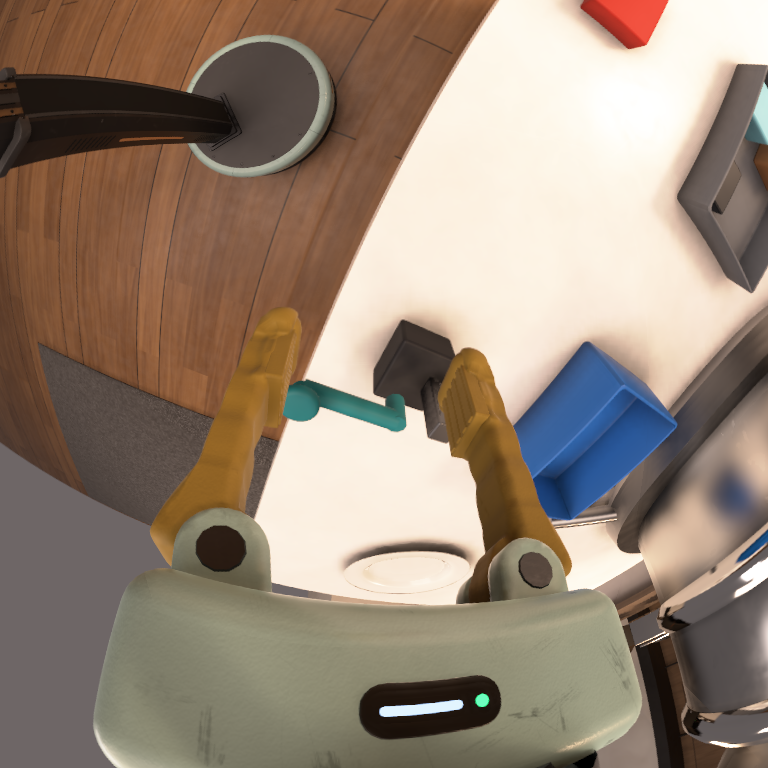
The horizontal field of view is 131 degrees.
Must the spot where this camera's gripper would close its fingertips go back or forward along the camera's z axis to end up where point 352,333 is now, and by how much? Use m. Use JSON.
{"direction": "forward", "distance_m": 0.155}

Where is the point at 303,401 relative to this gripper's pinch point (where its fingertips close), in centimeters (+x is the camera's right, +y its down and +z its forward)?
(-4.2, 1.9, 5.3)

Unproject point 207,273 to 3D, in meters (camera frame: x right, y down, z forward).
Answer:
(-0.652, -0.408, 1.082)

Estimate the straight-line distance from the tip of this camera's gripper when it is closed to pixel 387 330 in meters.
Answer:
0.158

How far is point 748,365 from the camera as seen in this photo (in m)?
0.250

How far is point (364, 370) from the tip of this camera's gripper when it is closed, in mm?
179

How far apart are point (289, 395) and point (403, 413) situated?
0.077m

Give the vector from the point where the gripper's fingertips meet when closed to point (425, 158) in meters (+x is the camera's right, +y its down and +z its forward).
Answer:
(0.033, -0.151, 0.066)

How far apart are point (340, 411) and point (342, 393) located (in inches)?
0.45

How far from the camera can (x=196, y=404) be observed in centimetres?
146.6

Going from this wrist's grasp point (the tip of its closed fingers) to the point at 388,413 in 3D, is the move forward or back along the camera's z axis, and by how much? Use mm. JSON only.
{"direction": "forward", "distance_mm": 80}

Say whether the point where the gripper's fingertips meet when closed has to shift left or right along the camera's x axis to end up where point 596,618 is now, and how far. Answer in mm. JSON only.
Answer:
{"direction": "right", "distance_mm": 41}

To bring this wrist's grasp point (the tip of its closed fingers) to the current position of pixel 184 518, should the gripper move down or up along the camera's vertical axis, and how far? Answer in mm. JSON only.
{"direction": "down", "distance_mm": 36}

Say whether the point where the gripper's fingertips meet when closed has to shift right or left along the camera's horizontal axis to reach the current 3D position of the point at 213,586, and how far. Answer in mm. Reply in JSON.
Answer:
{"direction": "left", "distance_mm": 19}

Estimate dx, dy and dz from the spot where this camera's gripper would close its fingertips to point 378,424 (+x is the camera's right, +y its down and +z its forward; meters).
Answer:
(0.000, 0.036, 0.081)

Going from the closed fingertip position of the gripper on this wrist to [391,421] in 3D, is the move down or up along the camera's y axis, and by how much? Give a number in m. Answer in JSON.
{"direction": "down", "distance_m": 0.034}

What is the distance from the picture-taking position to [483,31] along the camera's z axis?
0.135 meters

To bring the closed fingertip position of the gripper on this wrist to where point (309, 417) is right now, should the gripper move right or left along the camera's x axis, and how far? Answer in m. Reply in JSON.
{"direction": "left", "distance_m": 0.040}

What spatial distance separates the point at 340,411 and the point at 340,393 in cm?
1.1

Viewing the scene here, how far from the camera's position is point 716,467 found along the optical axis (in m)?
0.285
